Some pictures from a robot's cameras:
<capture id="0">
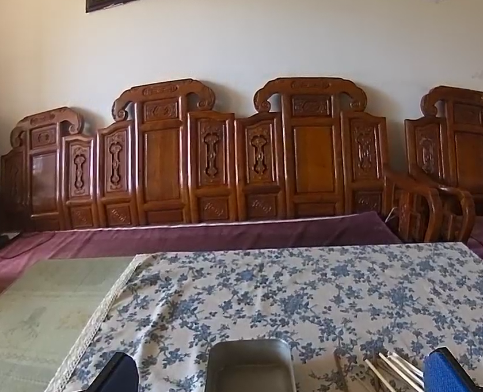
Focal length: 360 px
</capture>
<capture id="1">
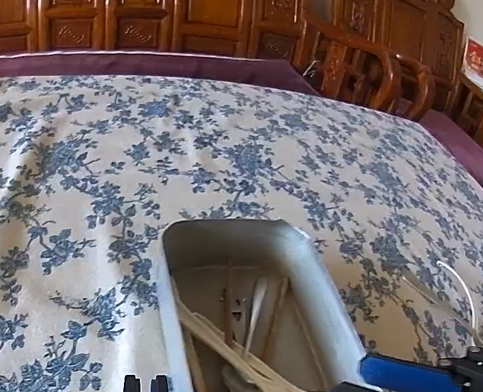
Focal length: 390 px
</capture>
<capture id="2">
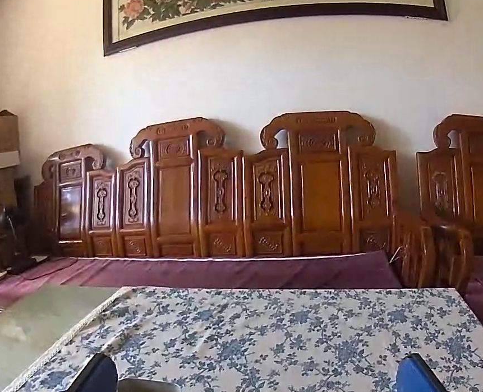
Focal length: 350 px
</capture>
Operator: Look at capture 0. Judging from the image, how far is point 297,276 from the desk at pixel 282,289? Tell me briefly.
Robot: 0.07 m or so.
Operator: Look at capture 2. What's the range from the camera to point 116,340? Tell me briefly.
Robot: That's 0.70 m.
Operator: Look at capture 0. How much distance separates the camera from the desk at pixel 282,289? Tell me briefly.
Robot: Roughly 0.76 m from the viewpoint.
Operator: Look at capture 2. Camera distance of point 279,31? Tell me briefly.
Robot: About 1.57 m.
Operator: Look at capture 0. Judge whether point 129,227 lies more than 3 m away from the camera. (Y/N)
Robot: N.
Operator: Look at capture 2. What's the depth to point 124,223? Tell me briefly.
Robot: Point 124,223 sits about 1.79 m away.
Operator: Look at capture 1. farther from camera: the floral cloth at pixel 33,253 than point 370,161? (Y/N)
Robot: N.
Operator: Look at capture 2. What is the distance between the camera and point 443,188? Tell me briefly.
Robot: Its depth is about 1.39 m.
